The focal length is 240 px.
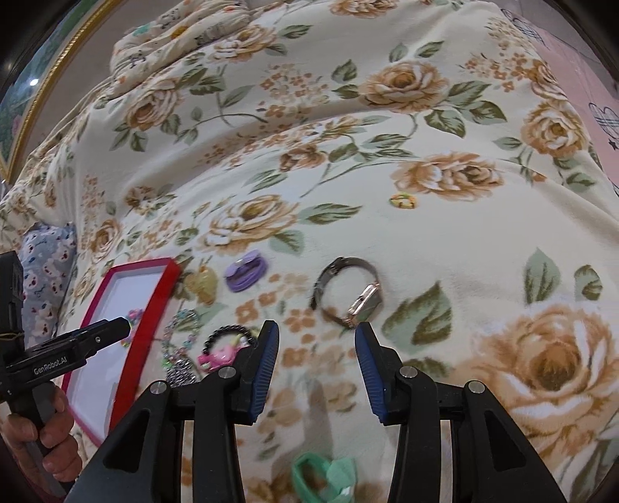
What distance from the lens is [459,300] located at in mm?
159

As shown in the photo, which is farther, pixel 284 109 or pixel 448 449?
pixel 284 109

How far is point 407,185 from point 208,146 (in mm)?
429

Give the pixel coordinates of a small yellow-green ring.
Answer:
(403,200)

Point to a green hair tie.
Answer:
[321,478]

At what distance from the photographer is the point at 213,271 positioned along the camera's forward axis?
27.8 centimetres

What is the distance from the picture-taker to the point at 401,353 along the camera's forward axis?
0.497 feet

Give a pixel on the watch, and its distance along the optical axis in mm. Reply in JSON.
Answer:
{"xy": [348, 290], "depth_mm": 201}

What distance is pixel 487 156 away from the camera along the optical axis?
0.26m

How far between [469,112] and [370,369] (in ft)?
1.60

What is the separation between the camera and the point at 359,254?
0.727ft

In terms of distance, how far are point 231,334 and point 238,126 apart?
1.405 feet

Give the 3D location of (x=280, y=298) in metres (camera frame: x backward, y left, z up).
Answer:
(-0.221, 0.031, -0.031)

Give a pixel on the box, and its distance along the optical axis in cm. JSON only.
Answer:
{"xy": [155, 302], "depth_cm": 25.7}

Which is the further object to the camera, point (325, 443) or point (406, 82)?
point (406, 82)

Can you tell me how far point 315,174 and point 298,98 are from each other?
0.717 feet

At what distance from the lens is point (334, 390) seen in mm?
150

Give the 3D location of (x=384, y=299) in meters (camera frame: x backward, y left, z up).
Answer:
(-0.185, -0.057, -0.028)

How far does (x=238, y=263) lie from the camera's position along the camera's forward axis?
0.25m

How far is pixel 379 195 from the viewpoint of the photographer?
26.7cm

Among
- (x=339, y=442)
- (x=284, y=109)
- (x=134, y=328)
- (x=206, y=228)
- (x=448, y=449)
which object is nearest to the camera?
(x=448, y=449)
